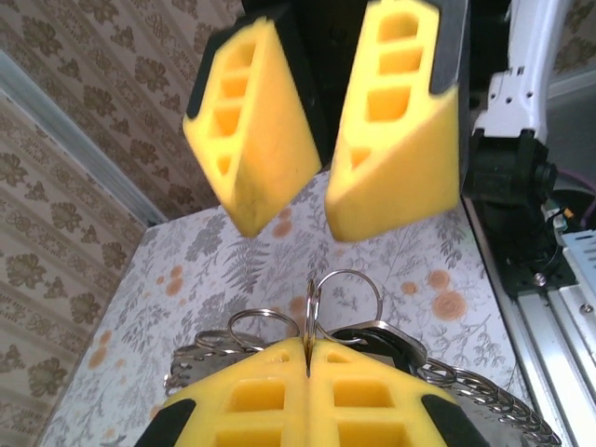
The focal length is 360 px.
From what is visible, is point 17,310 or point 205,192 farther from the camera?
point 205,192

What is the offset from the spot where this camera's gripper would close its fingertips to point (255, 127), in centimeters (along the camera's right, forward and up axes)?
(-1.4, 0.7, 6.1)

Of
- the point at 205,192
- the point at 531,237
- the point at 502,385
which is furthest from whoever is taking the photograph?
the point at 205,192

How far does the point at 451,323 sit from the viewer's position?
42.5cm

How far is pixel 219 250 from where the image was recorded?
717mm

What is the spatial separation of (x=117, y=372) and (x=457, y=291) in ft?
1.820

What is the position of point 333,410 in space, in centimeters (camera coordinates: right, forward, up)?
(0.5, 6.0, -3.1)

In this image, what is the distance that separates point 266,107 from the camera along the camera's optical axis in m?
0.106

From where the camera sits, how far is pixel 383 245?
21.58 inches

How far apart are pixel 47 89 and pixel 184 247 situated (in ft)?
1.377

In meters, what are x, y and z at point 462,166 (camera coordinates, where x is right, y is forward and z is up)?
(0.043, 0.095, 0.015)

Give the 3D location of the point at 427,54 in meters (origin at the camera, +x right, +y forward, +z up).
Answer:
(0.029, 0.083, 0.039)

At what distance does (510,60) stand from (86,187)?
33.11 inches

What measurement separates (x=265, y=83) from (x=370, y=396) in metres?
0.086

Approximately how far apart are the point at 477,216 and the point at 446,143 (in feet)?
1.554

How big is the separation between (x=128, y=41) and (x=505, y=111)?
62.8 centimetres

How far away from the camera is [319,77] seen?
0.139 m

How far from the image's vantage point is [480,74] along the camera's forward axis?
123mm

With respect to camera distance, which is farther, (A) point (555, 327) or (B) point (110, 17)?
(B) point (110, 17)

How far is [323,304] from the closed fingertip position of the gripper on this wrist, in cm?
43.8

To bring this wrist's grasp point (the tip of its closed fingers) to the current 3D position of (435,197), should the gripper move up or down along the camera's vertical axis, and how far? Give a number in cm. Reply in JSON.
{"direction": "up", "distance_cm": 4.1}

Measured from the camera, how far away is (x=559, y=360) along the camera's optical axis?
355 millimetres

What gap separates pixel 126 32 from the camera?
63.6 centimetres

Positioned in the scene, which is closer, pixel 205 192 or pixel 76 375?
pixel 76 375

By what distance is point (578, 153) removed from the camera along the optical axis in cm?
51.0

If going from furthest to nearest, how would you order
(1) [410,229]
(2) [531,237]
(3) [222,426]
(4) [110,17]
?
(4) [110,17]
(1) [410,229]
(2) [531,237]
(3) [222,426]

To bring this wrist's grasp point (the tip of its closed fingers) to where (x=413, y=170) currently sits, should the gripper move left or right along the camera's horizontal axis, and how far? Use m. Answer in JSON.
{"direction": "right", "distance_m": 0.024}
